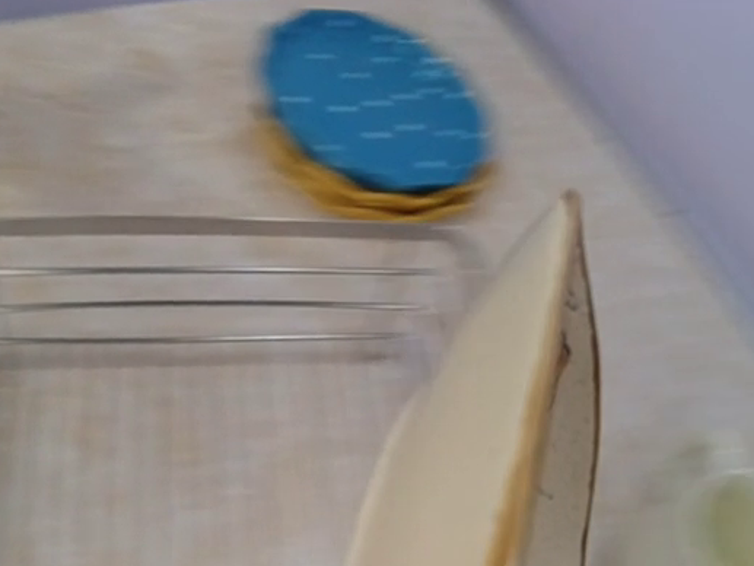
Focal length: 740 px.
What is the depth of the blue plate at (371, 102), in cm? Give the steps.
Actual size ≈ 19.0 cm
Edges: (269, 43), (481, 162)
Size in pixels = sqrt((481 - 269)^2 + (162 - 43)^2) = 243 px
Distance from the camera = focal length * actual size / size in pixels = 740 * 19.0 / 243 = 57.9 cm
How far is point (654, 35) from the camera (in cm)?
63.5
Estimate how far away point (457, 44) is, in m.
0.729
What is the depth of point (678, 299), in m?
0.584
